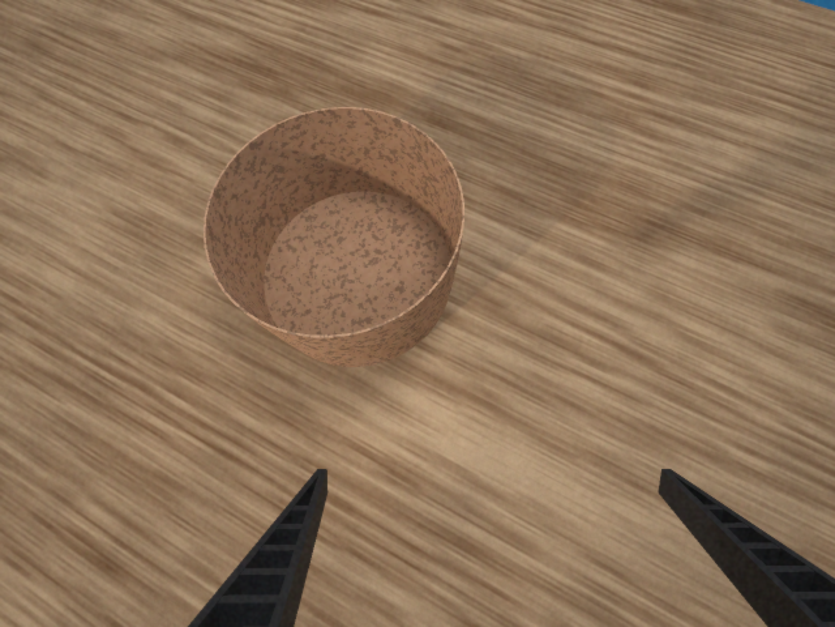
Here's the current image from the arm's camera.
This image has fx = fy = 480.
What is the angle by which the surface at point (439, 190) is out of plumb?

3 degrees

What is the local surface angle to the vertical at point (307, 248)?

90 degrees

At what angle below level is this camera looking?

70 degrees

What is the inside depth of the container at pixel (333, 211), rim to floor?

6.7 cm

